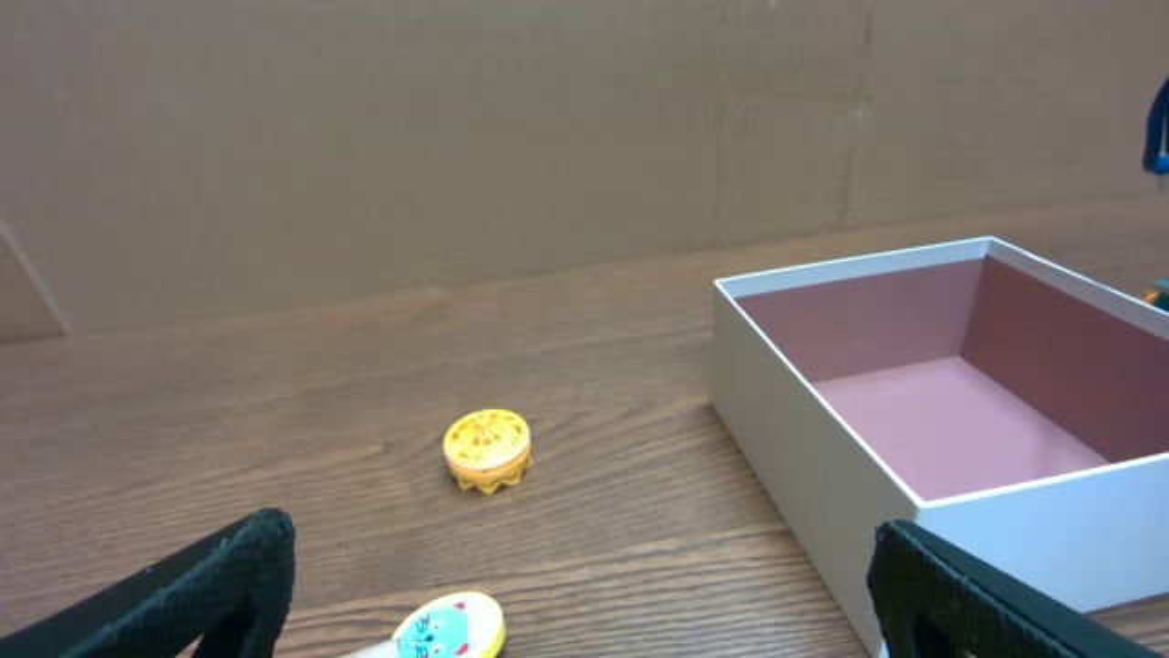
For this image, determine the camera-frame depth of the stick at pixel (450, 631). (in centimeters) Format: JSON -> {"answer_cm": 25.0}
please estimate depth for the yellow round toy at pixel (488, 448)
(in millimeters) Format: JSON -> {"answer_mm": 342}
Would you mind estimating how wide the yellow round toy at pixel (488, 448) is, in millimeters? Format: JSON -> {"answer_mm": 49}
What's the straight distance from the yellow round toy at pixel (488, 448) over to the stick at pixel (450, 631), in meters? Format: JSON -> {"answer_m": 0.109}
